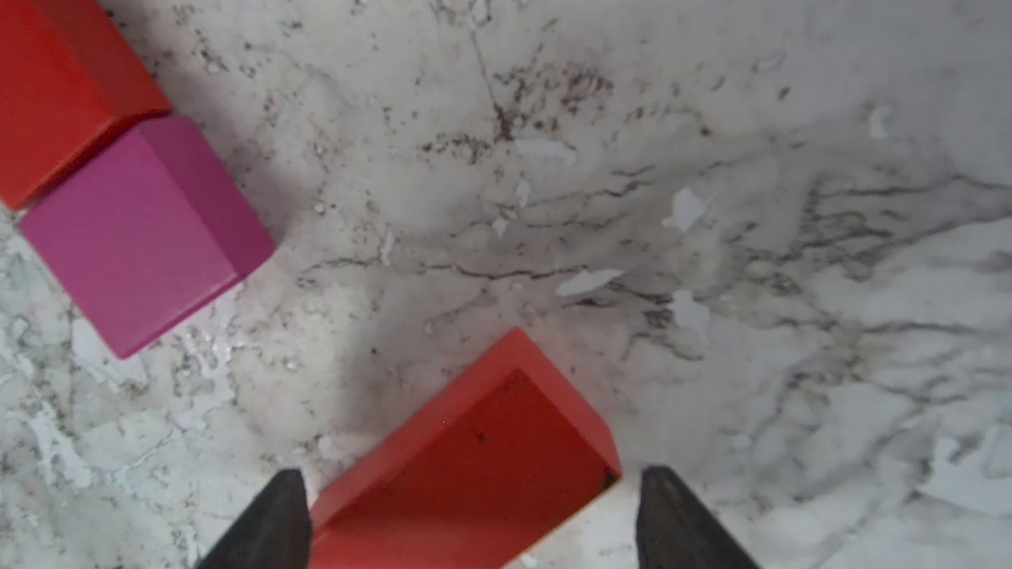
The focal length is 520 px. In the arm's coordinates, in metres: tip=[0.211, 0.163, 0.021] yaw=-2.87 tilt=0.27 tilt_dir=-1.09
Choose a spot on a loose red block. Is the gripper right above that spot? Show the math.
Loose red block: at (437, 550)
Where the gripper would land: (462, 497)
Offset right in the picture ≈ -0.005 m
Offset up in the picture ≈ -0.012 m
Picture right, in the arm's axes = (cos(yaw), sin(yaw)) = (cos(-2.87), sin(-2.87)) = (-0.963, -0.268)
Picture up, in the arm's axes = (-sin(yaw), cos(yaw)) = (0.268, -0.963)
Move = offset right × picture right + offset up × picture up = -0.005 × (-0.963, -0.268) + (-0.012) × (0.268, -0.963) = (0.002, 0.013) m
New position = tip + move = (0.211, 0.163) + (0.002, 0.013) = (0.213, 0.176) m
Distance to move = √(0.002² + 0.013²) = 0.013 m
Lined up (within 0.02 m)? 0.013 < 0.02, so yes
